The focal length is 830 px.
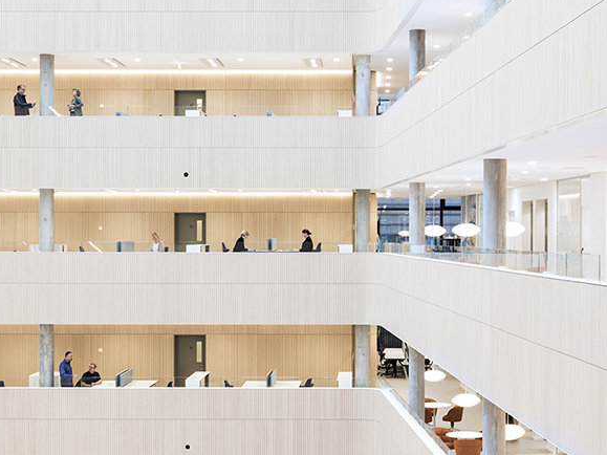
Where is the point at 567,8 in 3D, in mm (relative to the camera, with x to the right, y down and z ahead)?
(2900, -2402, 8844)

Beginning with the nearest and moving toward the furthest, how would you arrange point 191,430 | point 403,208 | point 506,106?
1. point 506,106
2. point 191,430
3. point 403,208

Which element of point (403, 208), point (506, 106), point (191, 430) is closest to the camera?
point (506, 106)

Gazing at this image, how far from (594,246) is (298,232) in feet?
29.3

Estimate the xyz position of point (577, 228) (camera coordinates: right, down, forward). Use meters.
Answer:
(6.52, 0.01, 19.28)

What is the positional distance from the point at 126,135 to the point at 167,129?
1047 millimetres

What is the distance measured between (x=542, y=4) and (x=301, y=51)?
12.3 m

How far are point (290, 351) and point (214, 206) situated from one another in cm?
476

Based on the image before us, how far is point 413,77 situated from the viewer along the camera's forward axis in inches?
687

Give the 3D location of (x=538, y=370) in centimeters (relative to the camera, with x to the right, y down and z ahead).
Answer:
(276, 168, 957)

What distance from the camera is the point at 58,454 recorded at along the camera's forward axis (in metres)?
21.4

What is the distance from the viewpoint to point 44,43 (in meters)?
21.6

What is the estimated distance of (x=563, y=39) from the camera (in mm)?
8954

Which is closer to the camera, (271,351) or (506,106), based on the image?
(506,106)

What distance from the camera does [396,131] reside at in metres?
18.6

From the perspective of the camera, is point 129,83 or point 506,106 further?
point 129,83

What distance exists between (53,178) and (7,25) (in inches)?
162

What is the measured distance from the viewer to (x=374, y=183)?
68.5ft

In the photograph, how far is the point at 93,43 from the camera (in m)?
21.6

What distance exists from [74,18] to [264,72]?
5.39 m

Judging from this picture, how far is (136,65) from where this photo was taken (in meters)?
23.4

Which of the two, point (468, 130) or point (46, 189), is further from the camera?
point (46, 189)

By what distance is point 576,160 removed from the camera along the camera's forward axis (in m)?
14.5
